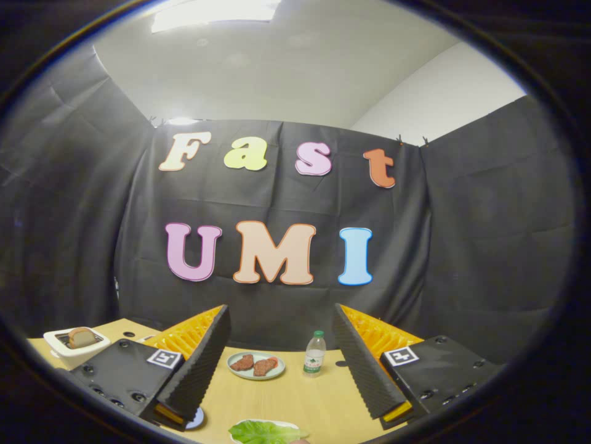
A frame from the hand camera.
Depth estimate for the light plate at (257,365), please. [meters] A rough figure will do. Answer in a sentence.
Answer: In camera coordinates, the light plate at (257,365) has a depth of 0.5 m.
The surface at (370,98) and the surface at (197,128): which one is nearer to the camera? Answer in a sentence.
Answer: Looking at the surface at (370,98) and the surface at (197,128), what sits nearer the lens is the surface at (197,128).
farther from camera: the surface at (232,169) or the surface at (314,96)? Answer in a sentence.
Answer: From the camera's viewpoint, the farther of the surface at (232,169) and the surface at (314,96) is the surface at (314,96).
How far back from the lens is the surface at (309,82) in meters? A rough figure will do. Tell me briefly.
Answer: The surface at (309,82) sits 1.8 m from the camera.
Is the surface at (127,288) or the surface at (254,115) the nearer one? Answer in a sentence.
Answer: Of the surface at (127,288) and the surface at (254,115), the camera is closer to the surface at (127,288).
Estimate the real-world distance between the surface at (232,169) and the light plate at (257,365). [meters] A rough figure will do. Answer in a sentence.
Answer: Between the surface at (232,169) and the light plate at (257,365), the distance is 1.1 m.
